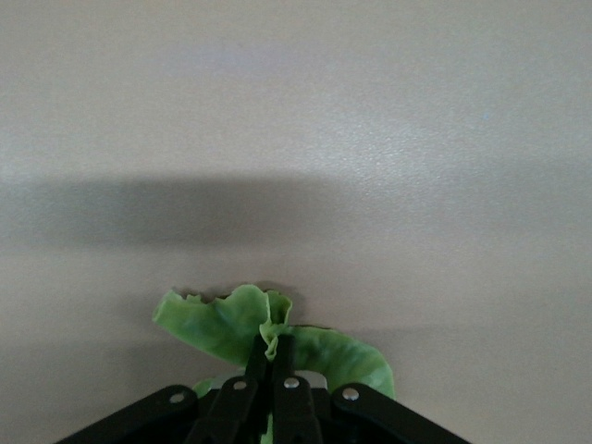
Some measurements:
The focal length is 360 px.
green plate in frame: No
real distance the lettuce at (217,325) to pixel (260,89): 0.096m
depth to pixel (206,266): 0.145m
